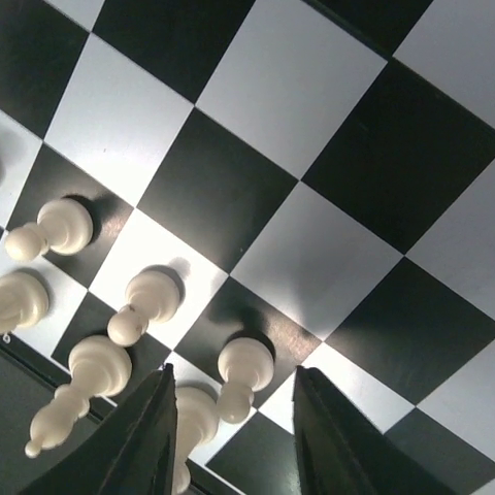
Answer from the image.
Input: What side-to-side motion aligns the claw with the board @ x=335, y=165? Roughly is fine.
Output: 2 centimetres right
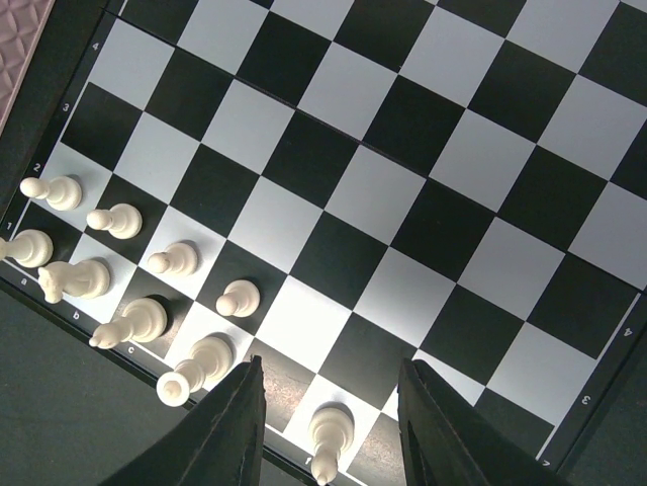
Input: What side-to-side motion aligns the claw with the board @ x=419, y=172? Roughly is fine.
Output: 4 centimetres right
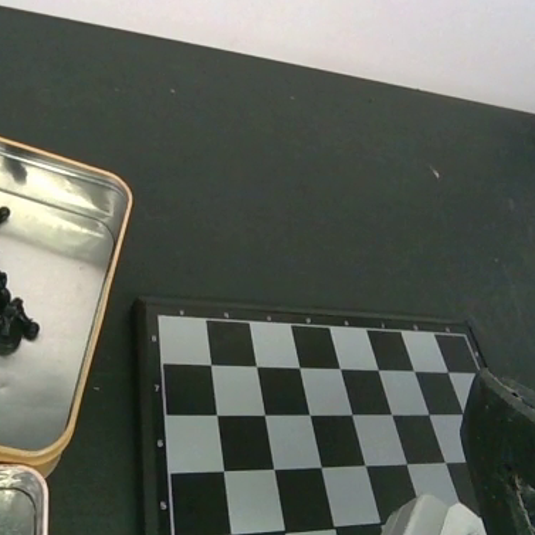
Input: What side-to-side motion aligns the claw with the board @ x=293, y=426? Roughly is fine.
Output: 5 centimetres right
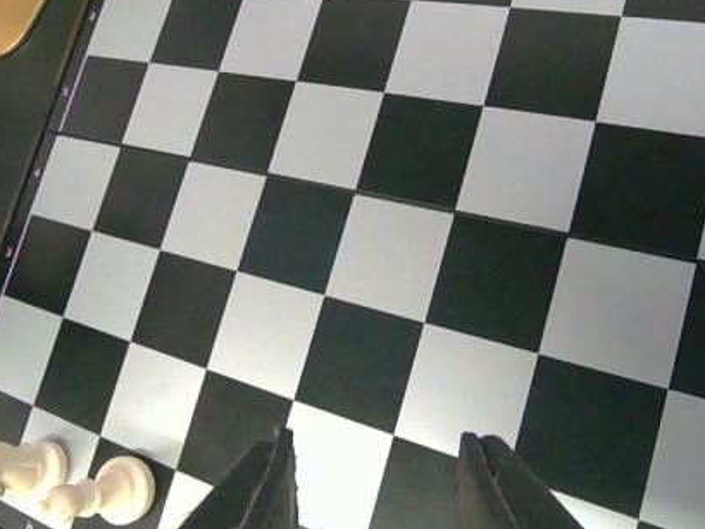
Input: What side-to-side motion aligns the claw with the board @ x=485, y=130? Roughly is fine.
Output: 3 centimetres right
